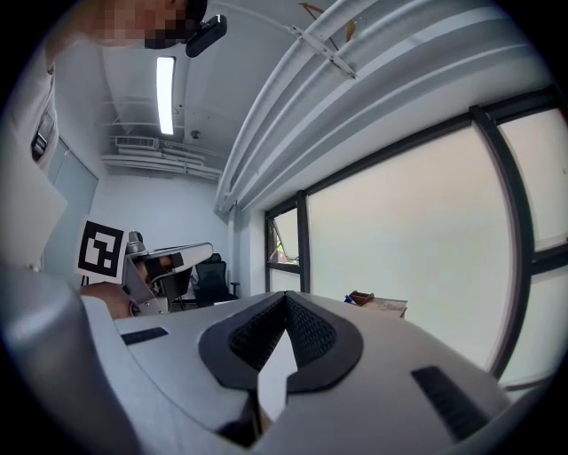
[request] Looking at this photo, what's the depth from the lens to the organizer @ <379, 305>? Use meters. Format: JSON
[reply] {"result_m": 0.435}
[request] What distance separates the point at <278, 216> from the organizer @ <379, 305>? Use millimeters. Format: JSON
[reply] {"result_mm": 1687}
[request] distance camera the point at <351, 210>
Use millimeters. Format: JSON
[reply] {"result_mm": 1075}
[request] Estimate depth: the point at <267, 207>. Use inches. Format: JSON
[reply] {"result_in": 82.9}
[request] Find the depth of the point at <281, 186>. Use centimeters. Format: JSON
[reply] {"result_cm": 138.2}
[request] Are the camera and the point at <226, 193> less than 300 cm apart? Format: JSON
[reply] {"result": true}
